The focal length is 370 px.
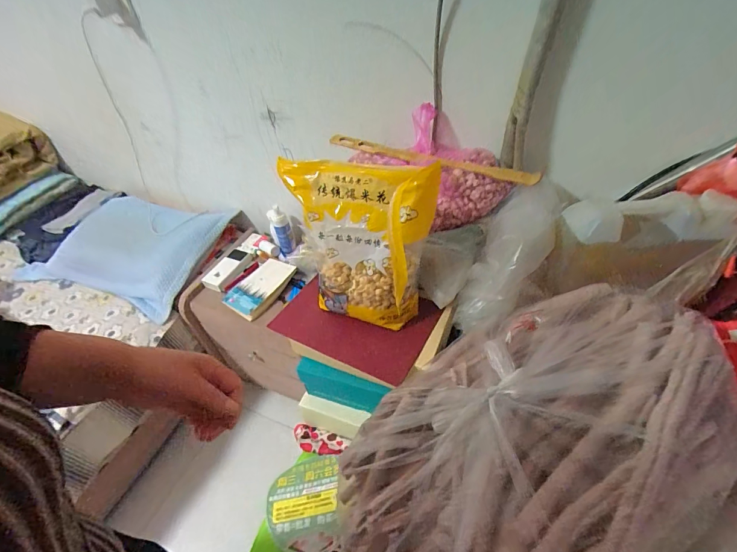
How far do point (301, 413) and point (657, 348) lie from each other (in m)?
1.059

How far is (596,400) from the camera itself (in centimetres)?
45.1

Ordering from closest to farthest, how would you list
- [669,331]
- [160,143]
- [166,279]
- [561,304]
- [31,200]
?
[669,331] < [561,304] < [166,279] < [160,143] < [31,200]

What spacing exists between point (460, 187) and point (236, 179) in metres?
0.850

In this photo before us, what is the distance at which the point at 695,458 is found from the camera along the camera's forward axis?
0.409m

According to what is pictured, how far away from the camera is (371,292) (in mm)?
664

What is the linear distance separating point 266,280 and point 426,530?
76.7 cm

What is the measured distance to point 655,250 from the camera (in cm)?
59.2

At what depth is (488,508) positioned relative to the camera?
1.411 feet

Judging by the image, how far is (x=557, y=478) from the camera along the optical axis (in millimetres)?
427

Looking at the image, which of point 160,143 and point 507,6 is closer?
point 507,6

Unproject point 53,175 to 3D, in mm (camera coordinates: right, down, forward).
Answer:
(-1328, -426, 1541)

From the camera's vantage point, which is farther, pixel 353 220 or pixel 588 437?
pixel 353 220

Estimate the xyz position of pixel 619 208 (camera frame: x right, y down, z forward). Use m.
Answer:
(0.408, -0.111, 0.596)

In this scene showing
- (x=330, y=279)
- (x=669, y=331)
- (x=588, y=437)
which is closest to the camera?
(x=588, y=437)

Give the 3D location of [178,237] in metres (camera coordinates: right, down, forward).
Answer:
(-0.630, -0.127, 1.210)

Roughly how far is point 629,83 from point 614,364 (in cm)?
50.2

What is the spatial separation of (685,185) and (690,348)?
33.6 centimetres

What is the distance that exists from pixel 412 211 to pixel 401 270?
0.100 metres

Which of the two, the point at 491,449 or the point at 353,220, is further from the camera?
the point at 353,220

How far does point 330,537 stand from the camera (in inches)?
30.43

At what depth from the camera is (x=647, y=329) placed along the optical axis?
50.2 cm

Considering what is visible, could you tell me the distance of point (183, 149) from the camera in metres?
1.231
